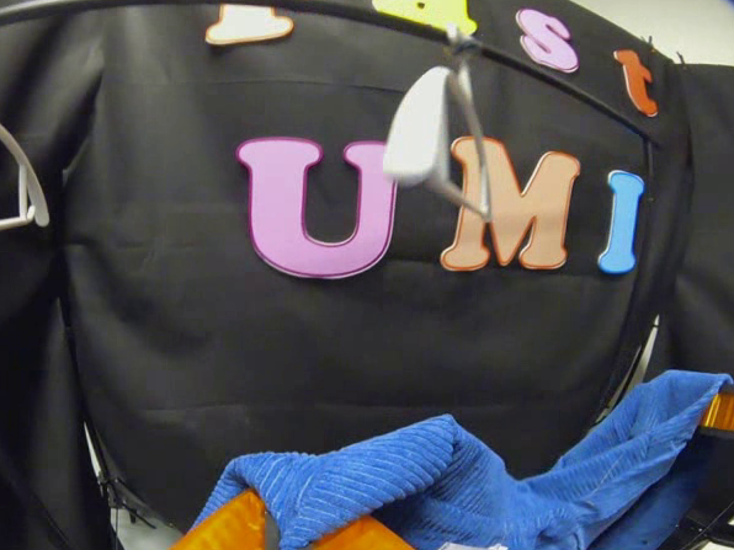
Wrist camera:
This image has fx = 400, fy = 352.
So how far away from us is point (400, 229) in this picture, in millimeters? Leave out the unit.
719
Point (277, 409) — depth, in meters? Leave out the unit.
0.726
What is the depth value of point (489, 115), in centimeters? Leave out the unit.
71.2
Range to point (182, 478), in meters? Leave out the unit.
0.689
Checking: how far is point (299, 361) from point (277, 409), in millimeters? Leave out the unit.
127
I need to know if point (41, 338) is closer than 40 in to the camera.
Yes.
